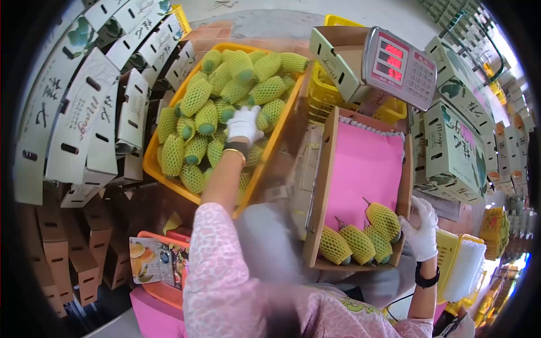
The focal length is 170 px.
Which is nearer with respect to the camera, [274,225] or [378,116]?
[274,225]

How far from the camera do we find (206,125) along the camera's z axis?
1.473 feet

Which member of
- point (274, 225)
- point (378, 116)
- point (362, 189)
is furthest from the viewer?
point (378, 116)

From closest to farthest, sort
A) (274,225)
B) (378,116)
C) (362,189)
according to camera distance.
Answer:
(274,225) < (362,189) < (378,116)

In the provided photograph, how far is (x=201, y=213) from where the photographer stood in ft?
0.807

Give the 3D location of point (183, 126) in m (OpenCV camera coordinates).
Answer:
(-0.265, -0.124, 0.429)

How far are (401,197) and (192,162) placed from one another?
2.059ft

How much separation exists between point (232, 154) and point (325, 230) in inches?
11.68

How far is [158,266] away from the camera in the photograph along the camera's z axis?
50.2 cm

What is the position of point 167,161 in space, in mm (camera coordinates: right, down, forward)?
(-301, -25, 408)

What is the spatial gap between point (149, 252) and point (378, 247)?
0.801m

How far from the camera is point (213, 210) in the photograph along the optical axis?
0.828ft

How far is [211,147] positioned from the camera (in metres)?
0.508

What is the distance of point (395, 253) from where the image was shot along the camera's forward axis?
1.210 ft

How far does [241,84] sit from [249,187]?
1.023ft

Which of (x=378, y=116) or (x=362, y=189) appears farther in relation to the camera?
(x=378, y=116)

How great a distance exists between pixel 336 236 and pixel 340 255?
0.170 feet

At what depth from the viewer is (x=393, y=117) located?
56.5 centimetres

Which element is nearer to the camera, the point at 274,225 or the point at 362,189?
the point at 274,225

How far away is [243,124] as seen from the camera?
1.374ft

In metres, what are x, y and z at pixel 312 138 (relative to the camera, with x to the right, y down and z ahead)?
(0.136, -0.122, 0.639)

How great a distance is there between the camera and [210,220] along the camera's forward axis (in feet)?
0.775

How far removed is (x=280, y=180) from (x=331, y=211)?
12.77 inches
